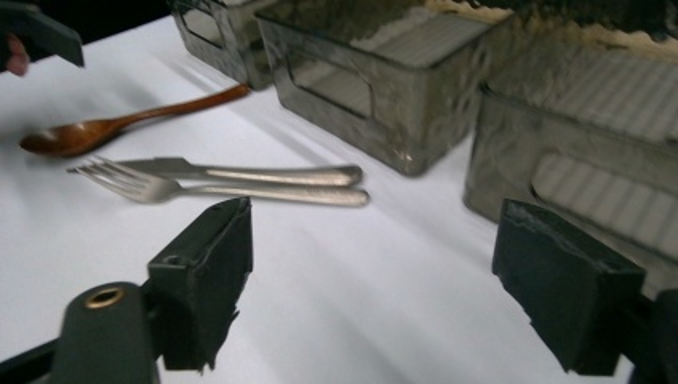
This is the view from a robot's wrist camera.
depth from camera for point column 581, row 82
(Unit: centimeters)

About 28 centimeters

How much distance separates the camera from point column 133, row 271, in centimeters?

About 20 centimeters

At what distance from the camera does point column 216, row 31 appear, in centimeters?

About 31 centimeters

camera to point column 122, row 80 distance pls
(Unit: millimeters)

About 374 millimeters

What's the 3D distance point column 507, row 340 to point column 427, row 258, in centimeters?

About 5 centimeters

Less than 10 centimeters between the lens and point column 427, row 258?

No

